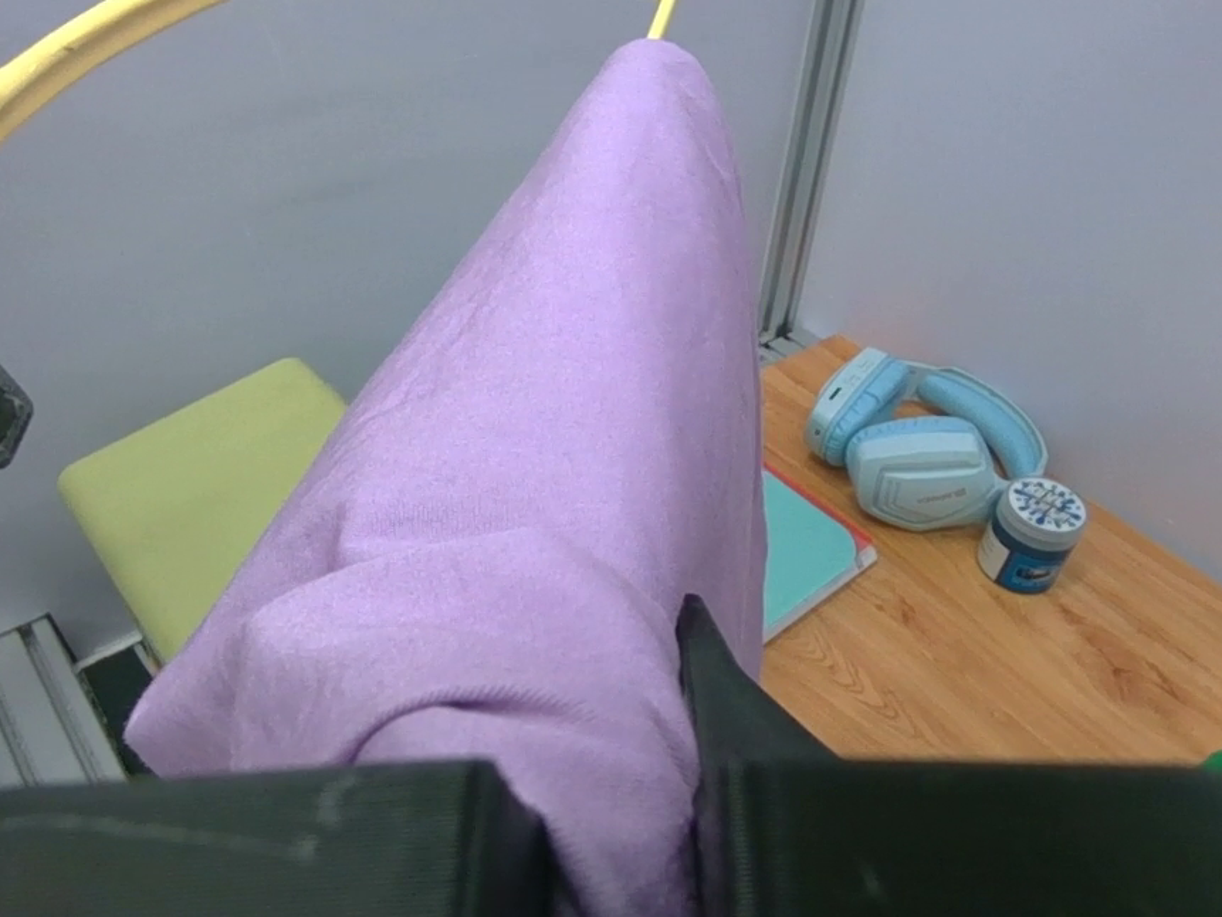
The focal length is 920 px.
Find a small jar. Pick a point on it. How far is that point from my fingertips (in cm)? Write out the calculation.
Where the fingertips would meet: pixel (648, 613), depth: about 14.9 cm
Small jar: pixel (1039, 513), depth: about 69.2 cm
Ahead = object depth - fingertip depth = 69.2 - 14.9 = 54.3 cm
Right of the fingertips: about 29.4 cm
Down from the fingertips: about -1.3 cm
Total distance = sqrt(ahead^2 + right^2 + down^2) = sqrt(54.3^2 + 29.4^2 + (-1.3)^2) = 61.8 cm
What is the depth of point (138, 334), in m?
0.56
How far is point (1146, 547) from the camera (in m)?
0.78
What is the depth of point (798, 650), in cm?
66.7
